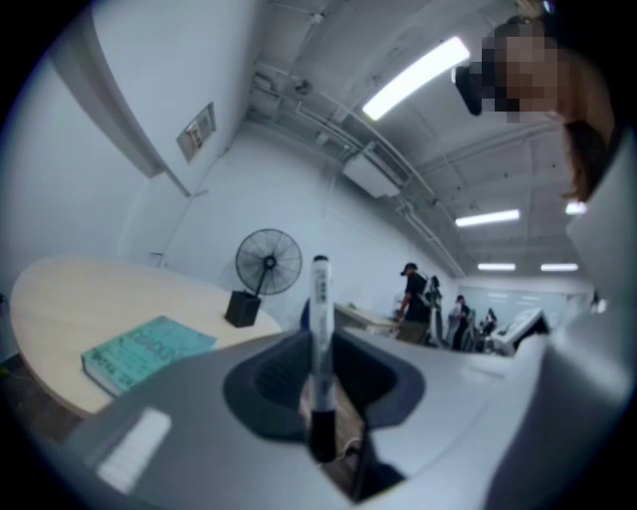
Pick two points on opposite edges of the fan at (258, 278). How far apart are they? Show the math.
Real size ≈ 62.4 cm
Edges: (238, 275), (291, 284)
Size in pixels = √((291 - 238)² + (284 - 275)²) = 54 px
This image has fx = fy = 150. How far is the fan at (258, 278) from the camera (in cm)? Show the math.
Depth = focal length · real size / size in pixels = 150 · 62.4 / 54 = 173.3 cm
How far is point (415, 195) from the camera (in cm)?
267.5
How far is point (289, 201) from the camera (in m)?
2.12
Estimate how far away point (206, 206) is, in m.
1.60
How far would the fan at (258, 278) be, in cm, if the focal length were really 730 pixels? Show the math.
Depth = focal length · real size / size in pixels = 730 · 62.4 / 54 = 843.6 cm
